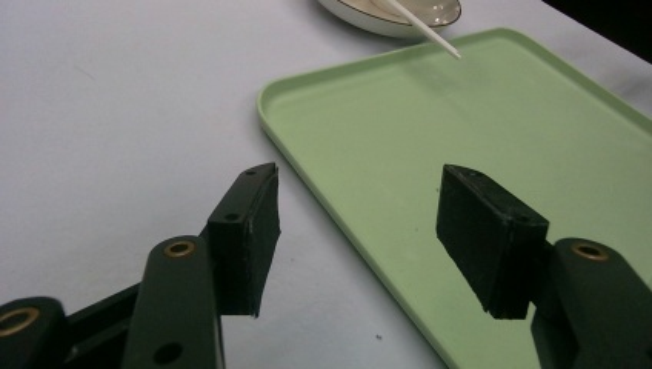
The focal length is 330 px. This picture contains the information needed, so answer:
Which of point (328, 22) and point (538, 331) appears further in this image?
point (328, 22)

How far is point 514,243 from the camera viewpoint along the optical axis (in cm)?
7.3

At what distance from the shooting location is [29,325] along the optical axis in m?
0.05

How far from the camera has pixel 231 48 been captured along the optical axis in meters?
0.27

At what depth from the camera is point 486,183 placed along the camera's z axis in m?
0.09

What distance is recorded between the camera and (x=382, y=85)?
284mm

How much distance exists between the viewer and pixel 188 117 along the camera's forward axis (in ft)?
0.72

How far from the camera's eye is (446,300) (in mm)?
174

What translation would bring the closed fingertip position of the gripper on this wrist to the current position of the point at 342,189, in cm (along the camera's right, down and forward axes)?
(0.0, -0.3, 9.1)

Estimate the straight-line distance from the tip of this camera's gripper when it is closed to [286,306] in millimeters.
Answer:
77

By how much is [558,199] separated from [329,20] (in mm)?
264

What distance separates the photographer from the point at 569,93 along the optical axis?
366 mm

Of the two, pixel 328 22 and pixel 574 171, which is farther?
pixel 328 22

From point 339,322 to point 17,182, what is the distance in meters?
0.18

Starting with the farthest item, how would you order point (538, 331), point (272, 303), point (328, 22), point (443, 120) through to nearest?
1. point (328, 22)
2. point (443, 120)
3. point (272, 303)
4. point (538, 331)

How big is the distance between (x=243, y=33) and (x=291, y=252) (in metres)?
0.21

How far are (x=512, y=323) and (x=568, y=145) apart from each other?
0.21m

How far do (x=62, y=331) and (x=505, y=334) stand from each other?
186mm

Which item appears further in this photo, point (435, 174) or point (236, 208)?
point (435, 174)

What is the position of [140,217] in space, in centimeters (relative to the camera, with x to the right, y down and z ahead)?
(-9.4, 1.7, 16.9)

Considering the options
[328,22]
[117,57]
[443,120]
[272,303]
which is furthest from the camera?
[328,22]

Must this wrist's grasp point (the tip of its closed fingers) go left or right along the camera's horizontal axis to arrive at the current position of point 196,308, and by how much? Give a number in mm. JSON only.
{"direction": "left", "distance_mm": 32}

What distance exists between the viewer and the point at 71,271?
146 mm

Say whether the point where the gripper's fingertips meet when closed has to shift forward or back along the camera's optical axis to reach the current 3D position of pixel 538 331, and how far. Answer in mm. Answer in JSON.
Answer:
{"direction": "back", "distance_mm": 43}

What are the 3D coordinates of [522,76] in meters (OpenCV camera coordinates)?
(0.217, -0.118, 0.363)

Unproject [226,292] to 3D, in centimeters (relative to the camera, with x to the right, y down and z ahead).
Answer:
(-2.3, 2.5, 7.7)

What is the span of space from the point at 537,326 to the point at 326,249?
0.399ft
